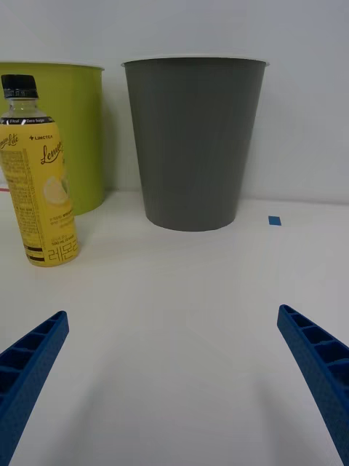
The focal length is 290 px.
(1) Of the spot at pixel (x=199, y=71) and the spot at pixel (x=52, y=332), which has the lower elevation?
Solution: spot at pixel (x=52, y=332)
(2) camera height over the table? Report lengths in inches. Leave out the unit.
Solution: 7.5
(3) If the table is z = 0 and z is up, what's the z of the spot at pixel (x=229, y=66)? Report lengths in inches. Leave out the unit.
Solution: 8.7
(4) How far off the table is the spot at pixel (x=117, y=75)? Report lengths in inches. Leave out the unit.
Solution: 8.7
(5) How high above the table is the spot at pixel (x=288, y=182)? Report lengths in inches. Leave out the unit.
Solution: 1.4
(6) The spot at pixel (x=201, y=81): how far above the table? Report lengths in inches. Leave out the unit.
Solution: 8.1
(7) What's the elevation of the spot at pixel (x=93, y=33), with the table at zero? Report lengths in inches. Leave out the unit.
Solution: 11.3
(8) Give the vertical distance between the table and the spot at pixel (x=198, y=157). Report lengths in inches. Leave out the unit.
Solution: 4.4
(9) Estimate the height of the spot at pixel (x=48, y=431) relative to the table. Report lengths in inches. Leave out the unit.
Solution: 0.0
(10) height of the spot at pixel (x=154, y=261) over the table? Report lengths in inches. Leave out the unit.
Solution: 0.0
